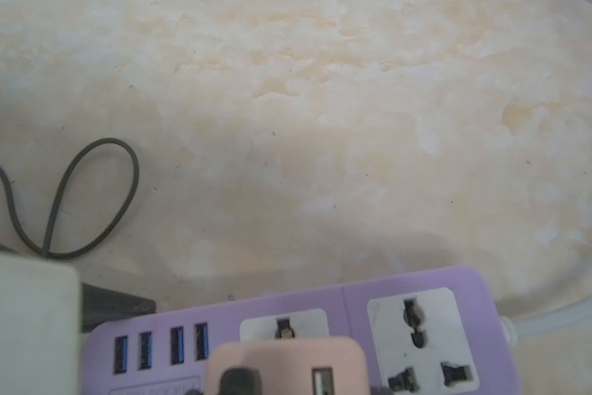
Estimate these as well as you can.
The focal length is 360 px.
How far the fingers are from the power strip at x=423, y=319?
5.3cm
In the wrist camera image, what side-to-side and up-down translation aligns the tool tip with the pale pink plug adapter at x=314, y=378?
right: 0.6cm, up: 1.9cm
